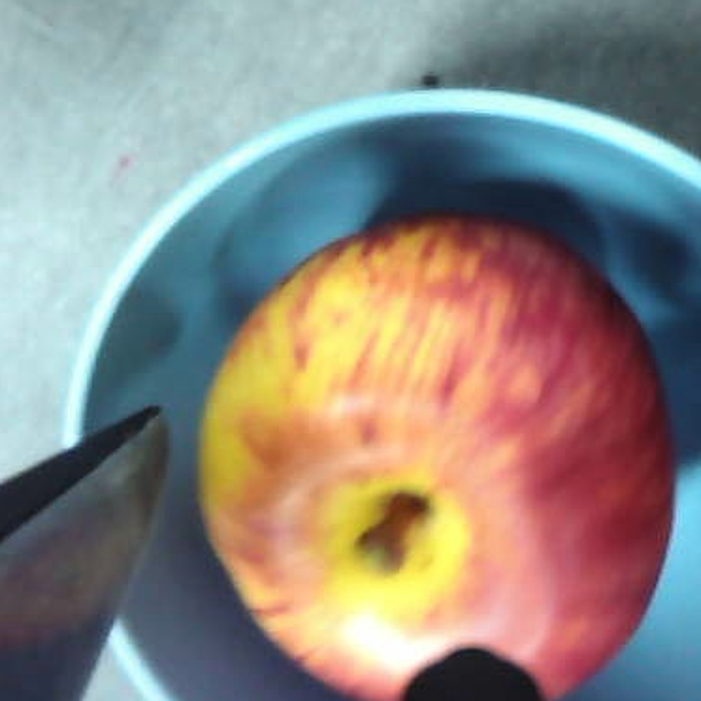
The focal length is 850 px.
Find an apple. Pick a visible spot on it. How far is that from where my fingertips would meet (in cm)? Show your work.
Where the fingertips would meet: at (459, 428), depth: about 13.4 cm
Apple: at (438, 466), depth: about 10.9 cm
Ahead = object depth - fingertip depth = 10.9 - 13.4 = -2.5 cm
Right of the fingertips: about -0.3 cm
Down from the fingertips: about 0.0 cm
Straight-line distance = sqrt(ahead^2 + right^2 + down^2) = sqrt((-2.5)^2 + (-0.3)^2 + 0.0^2) = 2.5 cm
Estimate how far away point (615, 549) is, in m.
0.111
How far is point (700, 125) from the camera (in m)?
0.161
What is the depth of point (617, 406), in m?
0.111
